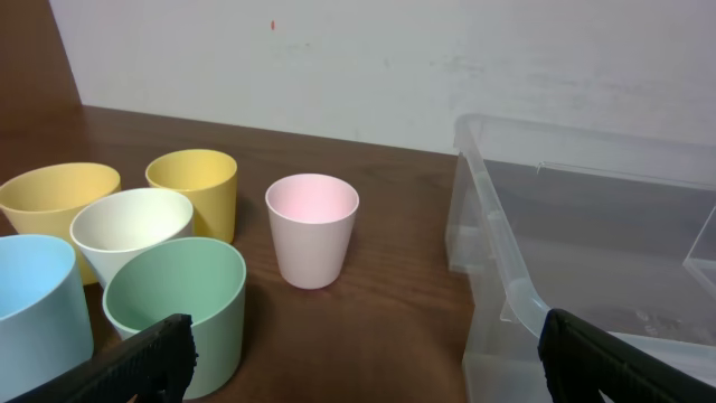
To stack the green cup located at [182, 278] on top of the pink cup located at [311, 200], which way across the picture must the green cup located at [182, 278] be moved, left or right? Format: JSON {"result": "right"}
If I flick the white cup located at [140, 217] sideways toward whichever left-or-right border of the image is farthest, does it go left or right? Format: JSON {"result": "right"}
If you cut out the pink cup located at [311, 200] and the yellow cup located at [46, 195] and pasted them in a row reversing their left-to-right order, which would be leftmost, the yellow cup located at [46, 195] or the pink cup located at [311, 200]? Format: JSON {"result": "the pink cup"}
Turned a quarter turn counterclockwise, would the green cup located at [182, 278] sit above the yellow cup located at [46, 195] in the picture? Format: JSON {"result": "yes"}
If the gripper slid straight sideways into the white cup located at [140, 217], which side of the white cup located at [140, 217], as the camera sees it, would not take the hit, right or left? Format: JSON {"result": "left"}
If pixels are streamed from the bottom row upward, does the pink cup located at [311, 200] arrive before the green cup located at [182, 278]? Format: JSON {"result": "no"}
